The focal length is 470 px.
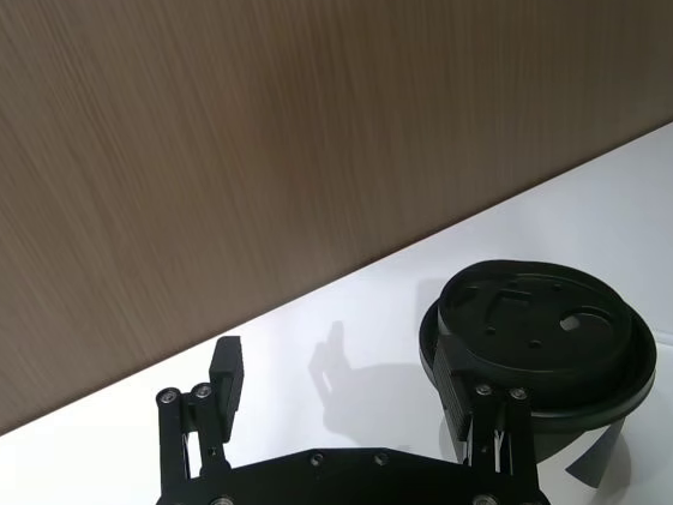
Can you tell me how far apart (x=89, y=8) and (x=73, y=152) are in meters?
0.086

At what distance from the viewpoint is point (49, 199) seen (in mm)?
297

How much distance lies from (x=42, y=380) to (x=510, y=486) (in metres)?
0.347

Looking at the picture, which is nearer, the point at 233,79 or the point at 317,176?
the point at 233,79

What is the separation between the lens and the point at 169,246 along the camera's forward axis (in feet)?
1.139

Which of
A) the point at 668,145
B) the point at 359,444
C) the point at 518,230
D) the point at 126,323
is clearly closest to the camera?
the point at 359,444

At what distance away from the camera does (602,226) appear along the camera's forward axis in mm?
421

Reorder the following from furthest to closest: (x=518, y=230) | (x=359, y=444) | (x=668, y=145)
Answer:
(x=668, y=145) > (x=518, y=230) > (x=359, y=444)

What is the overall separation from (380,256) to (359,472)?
33.9cm

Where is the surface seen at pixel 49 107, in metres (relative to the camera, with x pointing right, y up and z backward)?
(-0.173, 0.088, -0.278)

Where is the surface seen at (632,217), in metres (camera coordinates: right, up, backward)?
(0.264, 0.031, -0.425)

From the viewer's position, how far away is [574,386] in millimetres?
160

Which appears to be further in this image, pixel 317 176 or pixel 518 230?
pixel 518 230

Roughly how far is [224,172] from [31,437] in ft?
0.777

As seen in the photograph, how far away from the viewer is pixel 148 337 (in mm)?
367

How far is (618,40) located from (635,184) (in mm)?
148

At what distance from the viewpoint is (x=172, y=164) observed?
0.326 meters

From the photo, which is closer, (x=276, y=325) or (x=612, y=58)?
(x=276, y=325)

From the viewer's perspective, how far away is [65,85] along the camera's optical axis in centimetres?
27.8

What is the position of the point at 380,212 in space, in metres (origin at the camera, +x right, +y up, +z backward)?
(0.040, 0.036, -0.429)

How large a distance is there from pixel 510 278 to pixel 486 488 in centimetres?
11.1

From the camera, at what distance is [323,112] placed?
14.34 inches

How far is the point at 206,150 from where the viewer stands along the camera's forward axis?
333 mm
